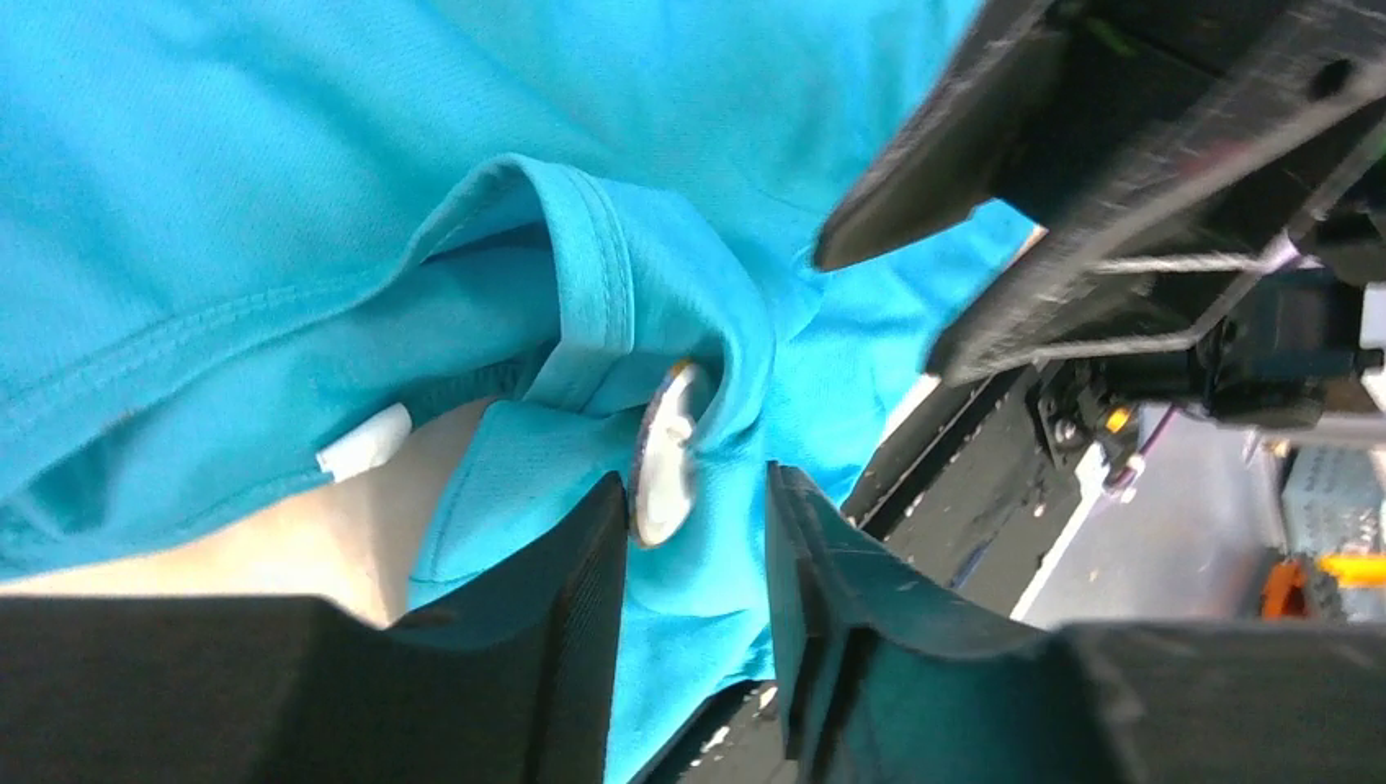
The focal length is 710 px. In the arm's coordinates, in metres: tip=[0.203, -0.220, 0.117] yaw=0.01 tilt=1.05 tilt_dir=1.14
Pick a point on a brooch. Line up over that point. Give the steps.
Brooch: at (666, 474)
Where the gripper would land: (678, 480)
Gap right in the picture ≈ -0.006 m
Gap up in the picture ≈ 0.001 m
Picture right, in the arm's axes = (cos(yaw), sin(yaw)) = (cos(0.01), sin(0.01)) = (1.000, 0.010)
Picture up, in the arm's axes = (-sin(yaw), cos(yaw)) = (-0.010, 1.000)
Move = gap right * picture right + gap up * picture up = -0.006 * (1.000, 0.010) + 0.001 * (-0.010, 1.000) = (-0.006, 0.001) m
Target = tip + move = (0.203, -0.220) + (-0.006, 0.001) = (0.197, -0.219) m
Distance to move = sqrt((-0.006)^2 + 0.001^2) = 0.006 m
Lined up before the move (within 0.02 m)? 0.006 < 0.02, so yes
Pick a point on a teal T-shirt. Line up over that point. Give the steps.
Teal T-shirt: at (247, 196)
Where the gripper would land: (678, 480)
Gap right in the picture ≈ -0.078 m
Gap up in the picture ≈ 0.066 m
Picture right, in the arm's axes = (cos(yaw), sin(yaw)) = (cos(0.01), sin(0.01)) = (1.000, 0.010)
Picture up, in the arm's axes = (-sin(yaw), cos(yaw)) = (-0.010, 1.000)
Move = gap right * picture right + gap up * picture up = -0.078 * (1.000, 0.010) + 0.066 * (-0.010, 1.000) = (-0.079, 0.065) m
Target = tip + move = (0.203, -0.220) + (-0.079, 0.065) = (0.124, -0.155) m
Distance to move = sqrt((-0.079)^2 + 0.065^2) = 0.102 m
Lined up before the move (within 0.02 m)? 0.102 >= 0.02, so no
